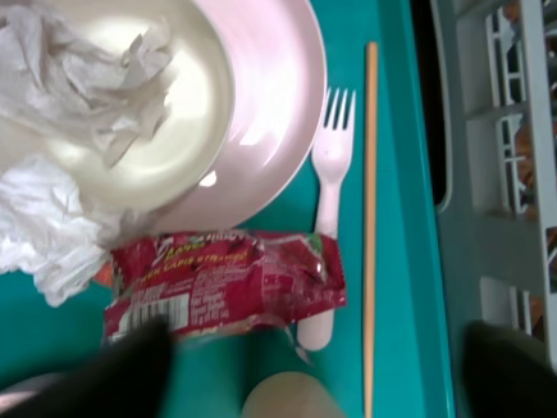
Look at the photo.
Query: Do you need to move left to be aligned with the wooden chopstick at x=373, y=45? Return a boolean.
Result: False
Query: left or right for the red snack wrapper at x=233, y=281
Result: Left.
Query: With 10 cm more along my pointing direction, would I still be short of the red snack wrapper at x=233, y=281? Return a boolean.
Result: False
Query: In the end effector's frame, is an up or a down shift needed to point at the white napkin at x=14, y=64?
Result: Up.
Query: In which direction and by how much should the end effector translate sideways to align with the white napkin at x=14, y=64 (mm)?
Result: 123 mm to the left.
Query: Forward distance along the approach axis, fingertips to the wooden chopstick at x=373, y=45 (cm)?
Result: 19.9 cm.
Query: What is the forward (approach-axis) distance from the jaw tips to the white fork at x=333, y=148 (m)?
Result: 0.168 m.
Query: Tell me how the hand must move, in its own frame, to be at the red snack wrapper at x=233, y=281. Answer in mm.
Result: 38 mm to the left, then 49 mm down, then 81 mm forward.
